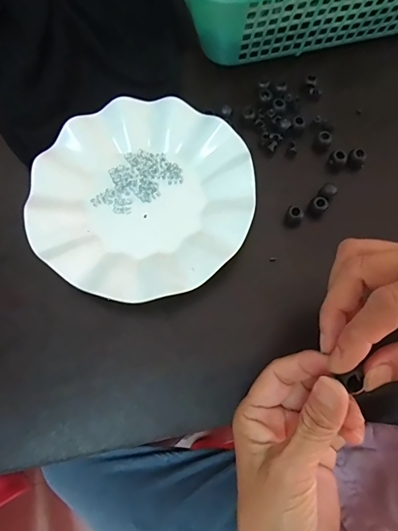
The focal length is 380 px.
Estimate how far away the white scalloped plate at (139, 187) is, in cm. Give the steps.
Opposite edges: (26, 201), (256, 199)
True size ~ 20.0 cm
Size in the image = sqrt((256 - 26)**2 + (201 - 199)**2) = 230 px
Depth = focal length * true size / size in the image = 380 * 20.0 / 230 = 33.0 cm
